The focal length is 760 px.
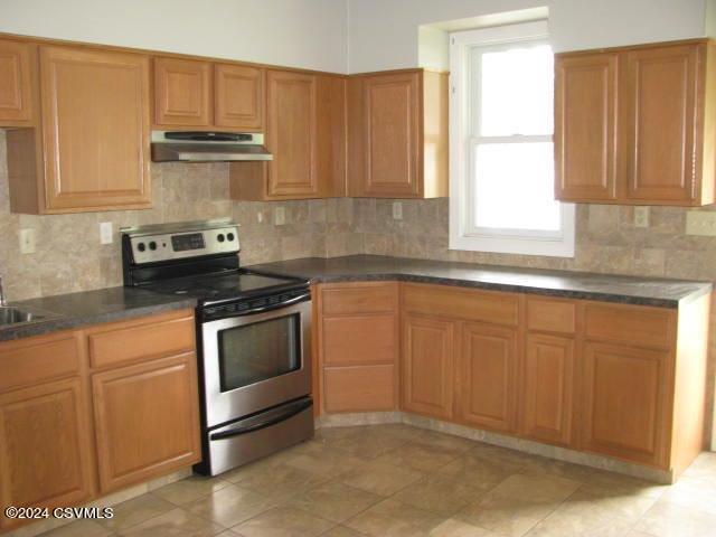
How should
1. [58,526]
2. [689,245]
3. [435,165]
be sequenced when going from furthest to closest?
1. [435,165]
2. [689,245]
3. [58,526]

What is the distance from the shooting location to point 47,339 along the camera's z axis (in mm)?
3035

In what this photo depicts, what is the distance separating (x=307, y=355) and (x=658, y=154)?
2.08 metres

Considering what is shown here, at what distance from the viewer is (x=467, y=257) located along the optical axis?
472cm

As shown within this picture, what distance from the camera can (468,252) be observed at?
471 centimetres

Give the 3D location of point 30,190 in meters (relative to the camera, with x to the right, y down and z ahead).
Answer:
(-1.46, -0.35, 3.37)

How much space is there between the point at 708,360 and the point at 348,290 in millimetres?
1938

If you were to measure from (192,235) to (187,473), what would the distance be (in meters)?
1.30

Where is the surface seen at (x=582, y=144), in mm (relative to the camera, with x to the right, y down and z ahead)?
(1148, -633, 3865)

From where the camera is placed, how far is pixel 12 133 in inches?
134

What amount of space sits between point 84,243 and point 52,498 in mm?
1273

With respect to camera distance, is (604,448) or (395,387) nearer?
(604,448)

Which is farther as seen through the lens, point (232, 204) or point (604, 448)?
point (232, 204)

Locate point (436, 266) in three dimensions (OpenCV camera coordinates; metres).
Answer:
(0.48, -0.01, 4.55)

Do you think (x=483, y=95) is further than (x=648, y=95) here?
Yes

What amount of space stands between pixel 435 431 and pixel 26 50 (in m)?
2.85

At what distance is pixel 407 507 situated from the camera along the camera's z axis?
3.38 m

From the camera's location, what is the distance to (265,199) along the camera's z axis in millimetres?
4367

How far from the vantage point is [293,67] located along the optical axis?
4.45 meters

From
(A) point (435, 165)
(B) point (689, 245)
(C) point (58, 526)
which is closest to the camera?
(C) point (58, 526)

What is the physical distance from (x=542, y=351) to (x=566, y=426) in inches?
15.4

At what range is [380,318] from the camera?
4.34 m

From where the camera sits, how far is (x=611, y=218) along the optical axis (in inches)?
162
